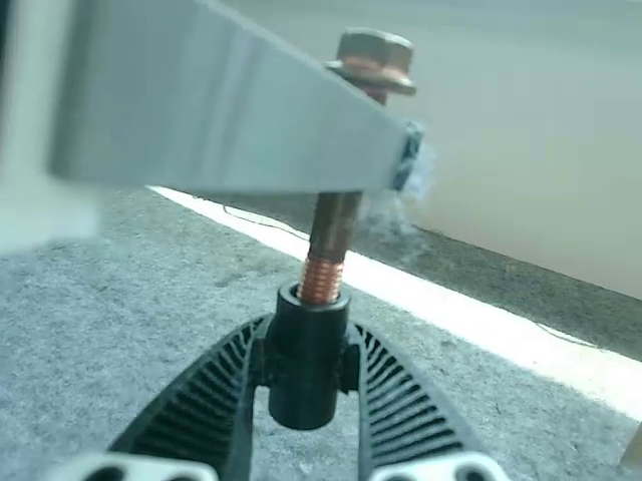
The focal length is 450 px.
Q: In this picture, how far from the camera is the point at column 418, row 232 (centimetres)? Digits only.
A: 50.9
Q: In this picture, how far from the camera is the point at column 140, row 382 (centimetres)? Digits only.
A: 28.5
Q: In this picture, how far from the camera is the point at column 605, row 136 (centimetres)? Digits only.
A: 39.1
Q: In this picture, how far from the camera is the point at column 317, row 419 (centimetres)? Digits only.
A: 12.0
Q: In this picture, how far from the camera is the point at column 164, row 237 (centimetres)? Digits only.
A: 45.0
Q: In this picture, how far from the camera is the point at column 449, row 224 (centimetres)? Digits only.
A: 50.2
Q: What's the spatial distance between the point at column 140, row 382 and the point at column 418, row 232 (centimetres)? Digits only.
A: 32.7
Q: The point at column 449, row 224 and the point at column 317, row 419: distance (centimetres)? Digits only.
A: 41.0
